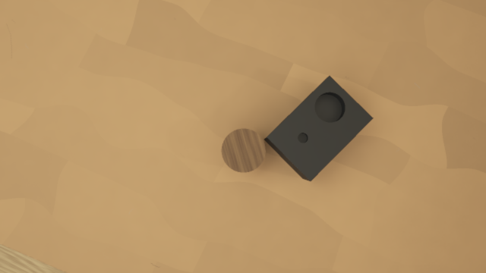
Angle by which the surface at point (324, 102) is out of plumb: 90 deg
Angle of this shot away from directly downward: 5 deg
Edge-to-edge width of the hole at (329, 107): 0.030 m
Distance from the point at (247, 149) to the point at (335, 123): 0.087 m
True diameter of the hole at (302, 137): 0.010 m
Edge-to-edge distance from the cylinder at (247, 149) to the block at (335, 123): 0.004 m
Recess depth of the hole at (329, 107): 0.010 m
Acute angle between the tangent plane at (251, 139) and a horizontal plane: 0 deg
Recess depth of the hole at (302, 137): 0.005 m
